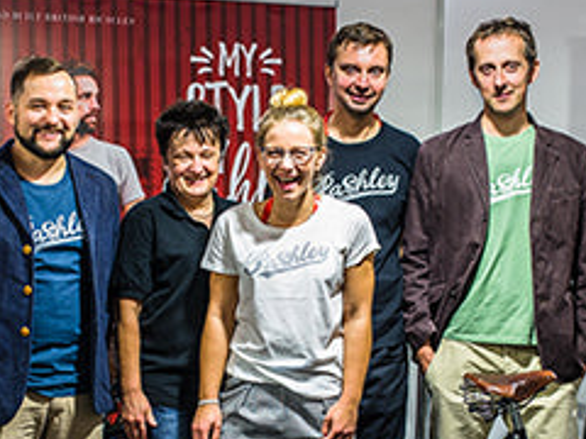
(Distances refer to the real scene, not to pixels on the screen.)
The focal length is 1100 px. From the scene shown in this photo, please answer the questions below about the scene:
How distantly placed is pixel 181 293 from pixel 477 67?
3.74 feet

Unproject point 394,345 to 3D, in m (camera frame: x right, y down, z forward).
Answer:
(0.30, 0.37, 3.24)

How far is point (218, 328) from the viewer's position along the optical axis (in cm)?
289

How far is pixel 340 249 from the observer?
2.90 metres

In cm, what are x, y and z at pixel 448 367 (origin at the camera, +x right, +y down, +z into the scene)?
(46, 44, 327)

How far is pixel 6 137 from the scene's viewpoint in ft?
13.3

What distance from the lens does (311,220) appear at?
2.92m

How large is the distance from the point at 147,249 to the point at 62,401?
470 millimetres

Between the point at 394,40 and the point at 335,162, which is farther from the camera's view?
the point at 394,40

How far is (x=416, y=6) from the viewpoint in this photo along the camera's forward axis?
15.1 ft

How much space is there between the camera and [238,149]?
426cm

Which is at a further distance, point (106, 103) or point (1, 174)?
point (106, 103)

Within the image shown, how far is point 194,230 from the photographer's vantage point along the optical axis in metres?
3.01

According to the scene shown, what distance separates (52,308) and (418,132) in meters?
2.15

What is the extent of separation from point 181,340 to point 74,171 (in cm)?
54

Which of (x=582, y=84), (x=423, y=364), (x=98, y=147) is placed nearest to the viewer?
(x=423, y=364)

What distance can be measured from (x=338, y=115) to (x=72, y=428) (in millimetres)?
1228

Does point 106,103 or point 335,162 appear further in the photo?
point 106,103

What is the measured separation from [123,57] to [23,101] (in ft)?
4.49

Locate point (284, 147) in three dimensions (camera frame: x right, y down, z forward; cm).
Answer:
(-2, -18, 282)

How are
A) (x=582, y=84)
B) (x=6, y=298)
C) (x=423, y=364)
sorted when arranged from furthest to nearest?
(x=582, y=84), (x=423, y=364), (x=6, y=298)

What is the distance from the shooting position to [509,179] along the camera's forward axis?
10.9 feet

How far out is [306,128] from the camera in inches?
112
